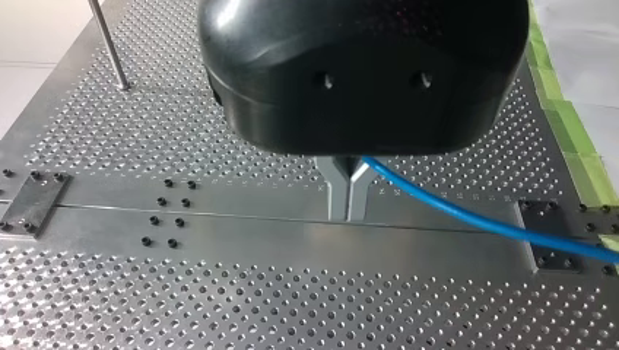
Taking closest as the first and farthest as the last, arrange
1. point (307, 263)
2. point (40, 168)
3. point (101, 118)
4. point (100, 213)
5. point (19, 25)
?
point (307, 263) → point (100, 213) → point (40, 168) → point (101, 118) → point (19, 25)

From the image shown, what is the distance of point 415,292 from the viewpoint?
48.3 cm

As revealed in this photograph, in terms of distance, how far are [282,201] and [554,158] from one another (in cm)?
38.3

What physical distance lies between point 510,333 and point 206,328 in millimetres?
310

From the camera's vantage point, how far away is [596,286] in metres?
0.492

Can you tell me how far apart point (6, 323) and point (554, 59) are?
2.896 ft

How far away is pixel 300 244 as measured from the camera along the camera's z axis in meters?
0.520

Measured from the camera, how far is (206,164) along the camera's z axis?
1.972 ft

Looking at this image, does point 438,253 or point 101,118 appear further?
point 101,118

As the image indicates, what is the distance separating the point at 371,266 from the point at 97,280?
11.90 inches

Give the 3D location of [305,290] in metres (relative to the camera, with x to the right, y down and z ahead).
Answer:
(-0.009, 0.111, 0.481)

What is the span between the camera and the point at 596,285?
49.3 centimetres

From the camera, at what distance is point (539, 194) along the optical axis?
57.6cm

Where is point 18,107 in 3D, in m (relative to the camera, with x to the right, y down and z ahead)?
(-1.106, -0.305, 1.658)

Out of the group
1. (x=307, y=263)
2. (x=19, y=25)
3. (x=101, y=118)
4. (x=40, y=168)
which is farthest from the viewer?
(x=19, y=25)

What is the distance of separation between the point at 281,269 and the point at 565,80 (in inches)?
22.89

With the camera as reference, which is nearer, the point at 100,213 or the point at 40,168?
the point at 100,213

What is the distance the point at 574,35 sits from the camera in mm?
835

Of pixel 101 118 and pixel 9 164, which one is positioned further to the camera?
pixel 101 118

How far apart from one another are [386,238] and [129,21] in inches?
25.41

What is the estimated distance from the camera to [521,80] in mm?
735

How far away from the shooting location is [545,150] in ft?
2.062

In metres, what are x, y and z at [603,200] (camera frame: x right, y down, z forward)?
(0.372, 0.015, 0.572)
